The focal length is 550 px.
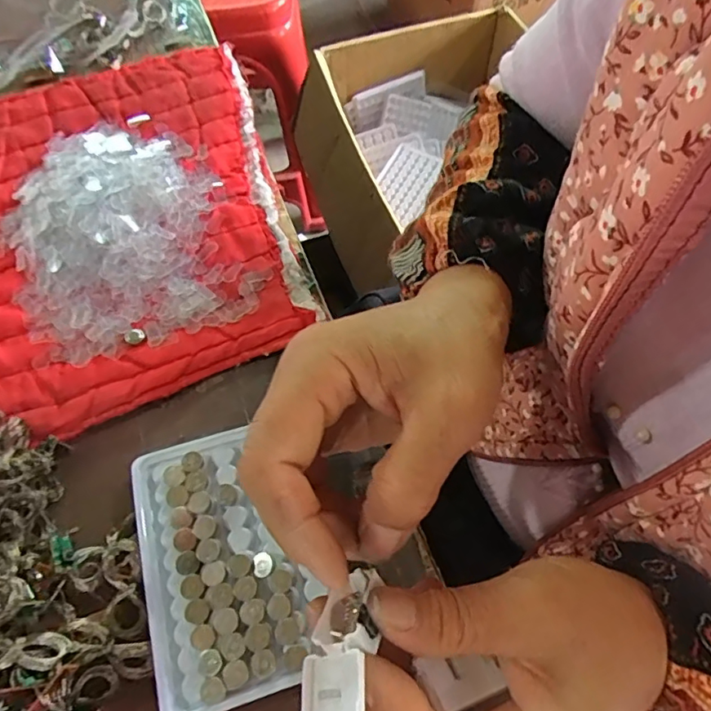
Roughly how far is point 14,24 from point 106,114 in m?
0.15

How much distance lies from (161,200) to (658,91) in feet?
1.07

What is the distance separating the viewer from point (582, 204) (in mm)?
198

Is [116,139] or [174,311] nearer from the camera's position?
[174,311]

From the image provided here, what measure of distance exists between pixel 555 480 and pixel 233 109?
14.45 inches

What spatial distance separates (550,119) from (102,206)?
0.29 m

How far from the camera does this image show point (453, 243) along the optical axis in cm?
23.7

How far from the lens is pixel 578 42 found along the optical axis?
0.835ft

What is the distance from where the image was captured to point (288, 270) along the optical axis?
37.4cm

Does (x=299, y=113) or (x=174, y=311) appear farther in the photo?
(x=299, y=113)

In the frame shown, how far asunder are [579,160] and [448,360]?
0.296 feet

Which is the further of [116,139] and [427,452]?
[116,139]

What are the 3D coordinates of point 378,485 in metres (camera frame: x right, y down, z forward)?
(0.008, 0.042, 0.177)

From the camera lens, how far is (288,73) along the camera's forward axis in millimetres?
1120

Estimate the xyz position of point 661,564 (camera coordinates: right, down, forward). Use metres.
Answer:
(0.118, 0.080, 0.204)

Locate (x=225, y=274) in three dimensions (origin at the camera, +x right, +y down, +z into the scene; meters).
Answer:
(-0.086, -0.054, 0.373)

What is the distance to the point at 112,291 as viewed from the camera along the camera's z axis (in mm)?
365

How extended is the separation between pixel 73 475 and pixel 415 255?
0.23 m

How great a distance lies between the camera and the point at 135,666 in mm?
267

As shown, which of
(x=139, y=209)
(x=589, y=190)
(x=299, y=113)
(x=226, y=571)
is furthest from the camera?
(x=299, y=113)

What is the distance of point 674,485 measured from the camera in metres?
0.18

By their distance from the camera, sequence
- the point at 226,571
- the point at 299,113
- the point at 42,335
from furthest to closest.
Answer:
the point at 299,113 > the point at 42,335 > the point at 226,571

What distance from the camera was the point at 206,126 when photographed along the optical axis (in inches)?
17.08
